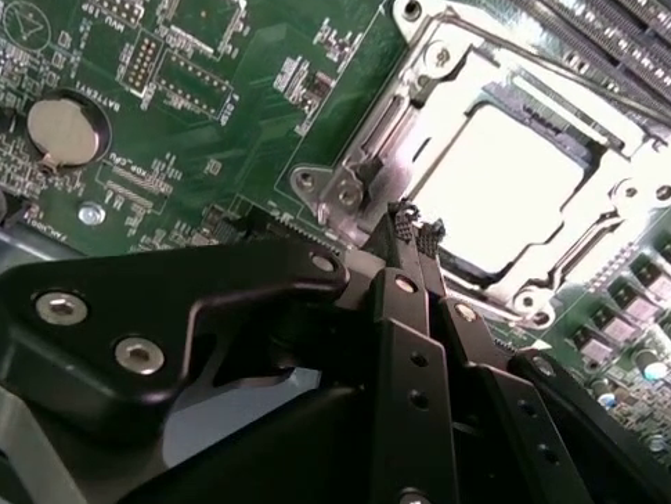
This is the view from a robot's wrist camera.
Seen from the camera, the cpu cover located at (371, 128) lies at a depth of 15 centimetres.
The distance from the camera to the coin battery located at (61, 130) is 16 centimetres.
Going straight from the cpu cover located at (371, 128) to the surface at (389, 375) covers 9 centimetres.
